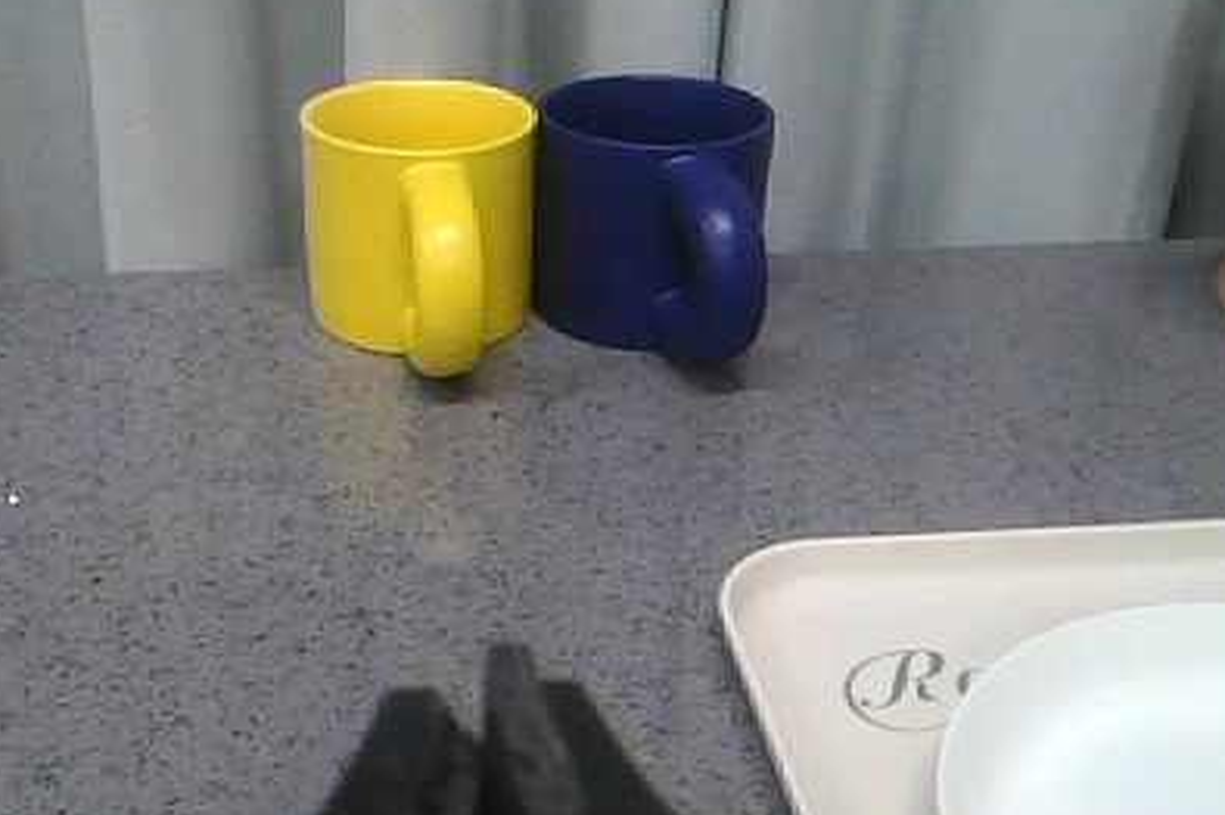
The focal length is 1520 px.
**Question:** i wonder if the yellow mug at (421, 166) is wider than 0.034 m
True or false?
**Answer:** True.

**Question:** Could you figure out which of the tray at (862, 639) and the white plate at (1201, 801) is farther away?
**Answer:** The tray.

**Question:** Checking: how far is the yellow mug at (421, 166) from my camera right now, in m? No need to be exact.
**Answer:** Approximately 0.53 m.

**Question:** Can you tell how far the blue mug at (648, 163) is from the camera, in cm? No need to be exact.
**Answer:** Approximately 54 cm.

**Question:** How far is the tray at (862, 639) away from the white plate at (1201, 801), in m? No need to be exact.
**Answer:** Approximately 0.09 m.

